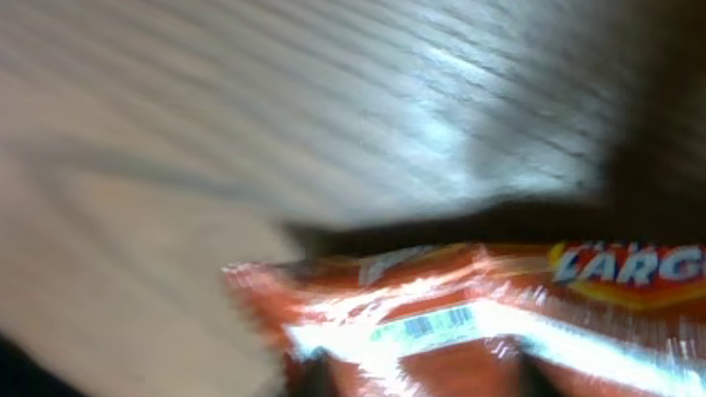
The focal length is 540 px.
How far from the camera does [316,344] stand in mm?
137

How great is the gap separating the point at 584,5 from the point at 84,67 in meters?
0.133

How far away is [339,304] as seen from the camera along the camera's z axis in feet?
0.419

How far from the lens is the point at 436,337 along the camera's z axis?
12.1 cm

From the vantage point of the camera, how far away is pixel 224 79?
0.133m

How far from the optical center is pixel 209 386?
0.229 metres

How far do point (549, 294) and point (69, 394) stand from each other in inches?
11.74

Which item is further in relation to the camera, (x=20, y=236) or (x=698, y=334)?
(x=20, y=236)

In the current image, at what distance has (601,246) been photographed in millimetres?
107

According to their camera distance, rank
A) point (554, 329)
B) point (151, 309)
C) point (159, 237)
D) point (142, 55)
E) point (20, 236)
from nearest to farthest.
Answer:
point (554, 329), point (142, 55), point (159, 237), point (151, 309), point (20, 236)

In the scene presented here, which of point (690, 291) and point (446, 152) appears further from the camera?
point (446, 152)

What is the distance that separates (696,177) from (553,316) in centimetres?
3.6

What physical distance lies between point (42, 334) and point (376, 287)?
0.234 meters

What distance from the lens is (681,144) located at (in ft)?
0.290

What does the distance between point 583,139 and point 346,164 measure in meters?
0.054

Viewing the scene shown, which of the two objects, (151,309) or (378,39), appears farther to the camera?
(151,309)

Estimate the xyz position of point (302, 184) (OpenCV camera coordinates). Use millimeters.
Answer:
(-12, -4, 139)

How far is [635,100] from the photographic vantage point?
0.089 metres

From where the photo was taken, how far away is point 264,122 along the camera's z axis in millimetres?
134

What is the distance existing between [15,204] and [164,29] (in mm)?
130

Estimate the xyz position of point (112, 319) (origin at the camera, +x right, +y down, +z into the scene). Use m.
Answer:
(-0.100, 0.051, 0.238)

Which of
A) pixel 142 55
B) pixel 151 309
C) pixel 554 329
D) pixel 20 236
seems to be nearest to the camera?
pixel 554 329

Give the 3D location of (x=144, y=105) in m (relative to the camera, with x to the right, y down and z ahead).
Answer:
(-0.056, -0.025, 0.153)
